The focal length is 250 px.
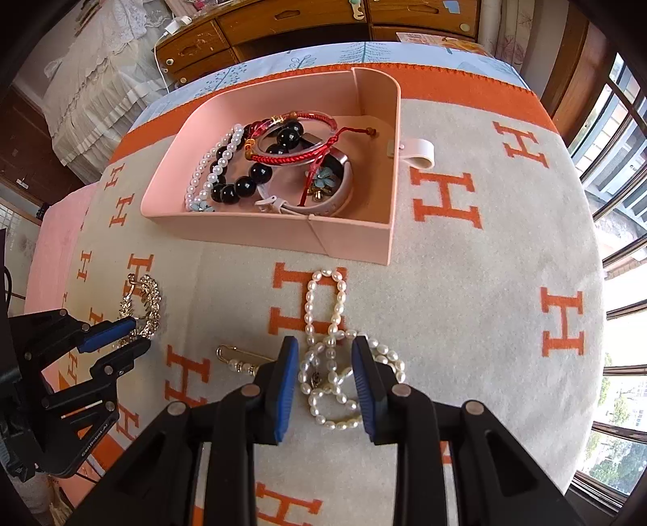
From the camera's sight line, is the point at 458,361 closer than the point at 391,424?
No

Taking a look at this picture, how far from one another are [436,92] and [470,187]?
0.388ft

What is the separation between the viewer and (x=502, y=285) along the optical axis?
12.1cm

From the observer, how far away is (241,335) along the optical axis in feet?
0.49

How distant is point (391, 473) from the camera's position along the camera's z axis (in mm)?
108

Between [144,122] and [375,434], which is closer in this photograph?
[375,434]

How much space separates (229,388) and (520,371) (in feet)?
0.60

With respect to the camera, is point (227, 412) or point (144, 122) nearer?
point (227, 412)

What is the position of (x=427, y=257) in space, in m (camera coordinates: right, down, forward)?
(0.060, -0.012, 0.136)

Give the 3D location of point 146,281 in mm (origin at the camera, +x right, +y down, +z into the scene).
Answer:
(-158, 2, 180)

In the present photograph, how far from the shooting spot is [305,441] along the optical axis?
12.4 centimetres

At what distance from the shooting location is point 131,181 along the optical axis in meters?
0.24

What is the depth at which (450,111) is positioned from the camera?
0.16m

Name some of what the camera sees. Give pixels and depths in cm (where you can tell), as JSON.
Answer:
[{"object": "pink jewelry box", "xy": [279, 234], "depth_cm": 13.1}, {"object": "white pearl necklace", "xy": [332, 356]}, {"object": "wooden dresser", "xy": [307, 24]}]

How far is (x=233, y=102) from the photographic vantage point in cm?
16.8

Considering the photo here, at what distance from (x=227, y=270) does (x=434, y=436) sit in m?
0.15

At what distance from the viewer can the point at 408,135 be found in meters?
0.16
